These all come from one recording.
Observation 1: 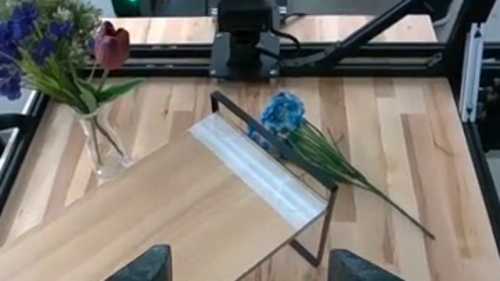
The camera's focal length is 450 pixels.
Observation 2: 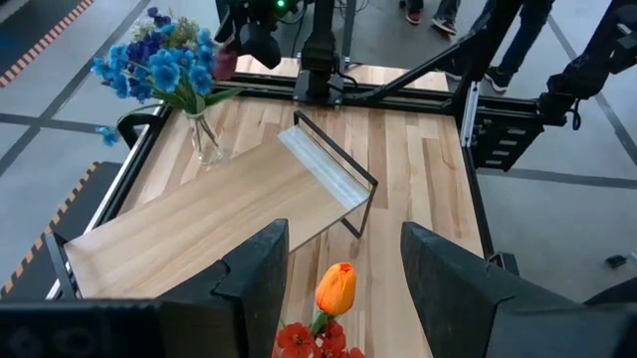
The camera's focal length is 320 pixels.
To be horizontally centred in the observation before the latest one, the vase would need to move right.
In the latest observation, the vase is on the left.
